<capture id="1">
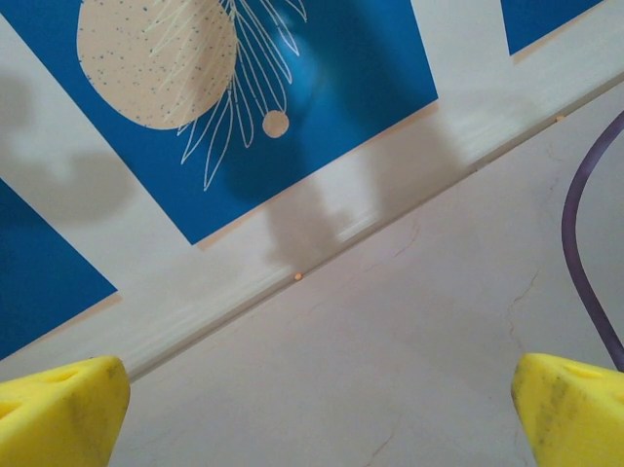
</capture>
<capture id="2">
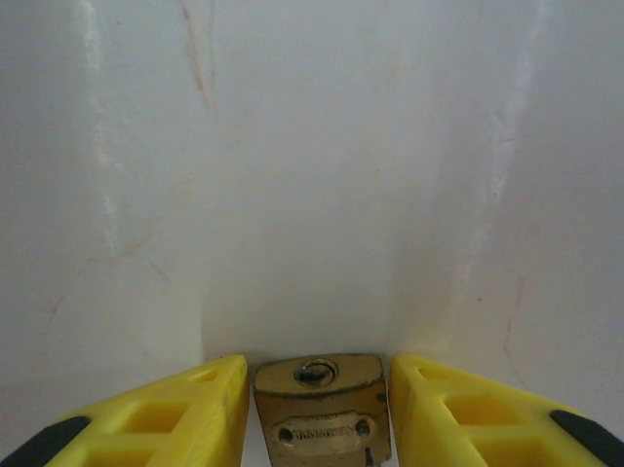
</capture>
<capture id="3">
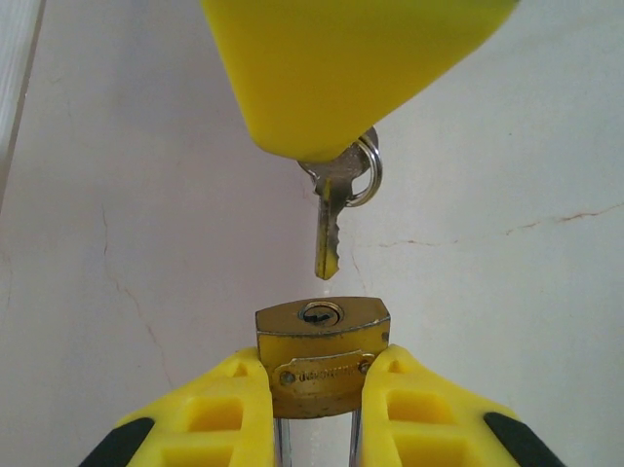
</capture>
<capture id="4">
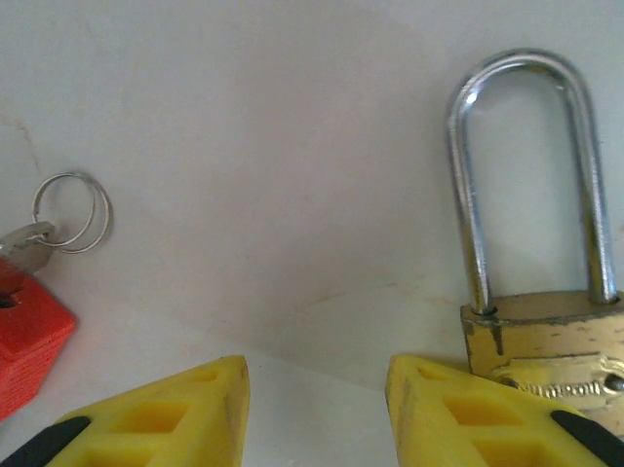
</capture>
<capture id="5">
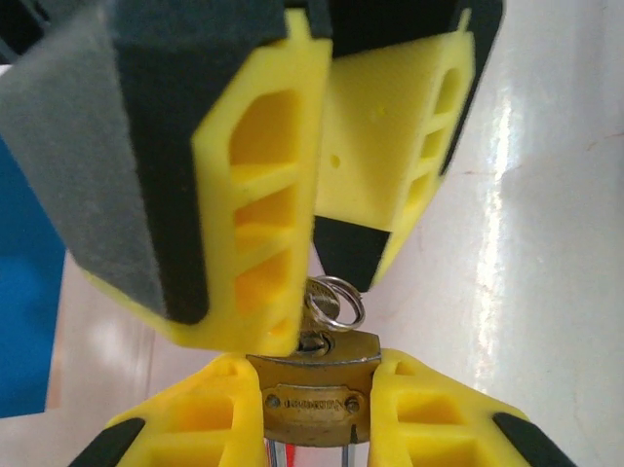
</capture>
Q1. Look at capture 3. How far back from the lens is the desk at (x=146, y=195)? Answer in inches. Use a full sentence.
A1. In camera coordinates, the desk at (x=146, y=195) has a depth of 13.0 inches.

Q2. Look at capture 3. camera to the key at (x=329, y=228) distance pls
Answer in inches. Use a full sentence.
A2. The distance from the camera to the key at (x=329, y=228) comes out to 3.4 inches.

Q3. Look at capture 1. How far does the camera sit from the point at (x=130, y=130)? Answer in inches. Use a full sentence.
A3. The point at (x=130, y=130) has a depth from the camera of 18.1 inches.

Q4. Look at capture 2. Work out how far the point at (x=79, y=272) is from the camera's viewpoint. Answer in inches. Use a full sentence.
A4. From the lens, the point at (x=79, y=272) is about 3.3 inches away.

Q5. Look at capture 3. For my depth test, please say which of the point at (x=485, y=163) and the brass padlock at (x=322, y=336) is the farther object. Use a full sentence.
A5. Of the point at (x=485, y=163) and the brass padlock at (x=322, y=336), the one farther from the camera is the point at (x=485, y=163).

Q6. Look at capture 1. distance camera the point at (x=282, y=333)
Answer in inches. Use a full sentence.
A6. From the lens, the point at (x=282, y=333) is about 20.4 inches away.

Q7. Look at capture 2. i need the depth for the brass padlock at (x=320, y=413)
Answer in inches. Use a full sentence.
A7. The camera depth at the brass padlock at (x=320, y=413) is 3.2 inches.

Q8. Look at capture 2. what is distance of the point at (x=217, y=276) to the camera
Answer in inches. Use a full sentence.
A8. The camera sees the point at (x=217, y=276) at a depth of 3.3 inches.

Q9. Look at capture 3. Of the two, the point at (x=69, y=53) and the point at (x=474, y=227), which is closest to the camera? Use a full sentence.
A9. Looking at the point at (x=69, y=53) and the point at (x=474, y=227), the camera sits closer to the point at (x=474, y=227).

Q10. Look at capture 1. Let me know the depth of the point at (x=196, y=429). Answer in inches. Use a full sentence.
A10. The distance from the camera to the point at (x=196, y=429) comes out to 18.0 inches.

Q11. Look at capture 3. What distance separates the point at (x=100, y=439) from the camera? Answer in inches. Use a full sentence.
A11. Measured from the camera, the point at (x=100, y=439) is 11.9 inches away.

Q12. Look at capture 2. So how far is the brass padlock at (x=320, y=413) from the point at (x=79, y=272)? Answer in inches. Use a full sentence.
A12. distance from the brass padlock at (x=320, y=413) to the point at (x=79, y=272) is roughly 2.4 inches

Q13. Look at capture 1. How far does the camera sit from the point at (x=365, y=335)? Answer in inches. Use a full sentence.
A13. The point at (x=365, y=335) has a depth from the camera of 17.9 inches.

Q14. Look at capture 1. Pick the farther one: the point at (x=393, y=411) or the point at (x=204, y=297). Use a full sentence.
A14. As for the point at (x=393, y=411) and the point at (x=204, y=297), the farther away is the point at (x=204, y=297).

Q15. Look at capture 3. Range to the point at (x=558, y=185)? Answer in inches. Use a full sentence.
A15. The distance from the camera to the point at (x=558, y=185) comes out to 7.0 inches.

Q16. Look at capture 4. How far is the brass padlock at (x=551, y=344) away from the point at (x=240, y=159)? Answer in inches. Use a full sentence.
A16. The vector from the brass padlock at (x=551, y=344) to the point at (x=240, y=159) has a length of 3.0 inches.

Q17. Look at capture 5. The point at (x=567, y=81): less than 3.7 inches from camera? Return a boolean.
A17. false

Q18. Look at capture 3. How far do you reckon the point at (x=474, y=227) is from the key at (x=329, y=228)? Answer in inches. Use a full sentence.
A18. The segment joining the point at (x=474, y=227) and the key at (x=329, y=228) has a length of 5.2 inches.

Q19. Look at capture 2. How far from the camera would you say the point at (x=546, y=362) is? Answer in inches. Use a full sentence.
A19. The camera depth at the point at (x=546, y=362) is 3.7 inches.

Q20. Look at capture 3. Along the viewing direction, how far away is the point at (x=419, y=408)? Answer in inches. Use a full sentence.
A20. Measured from the camera, the point at (x=419, y=408) is 2.8 inches away.

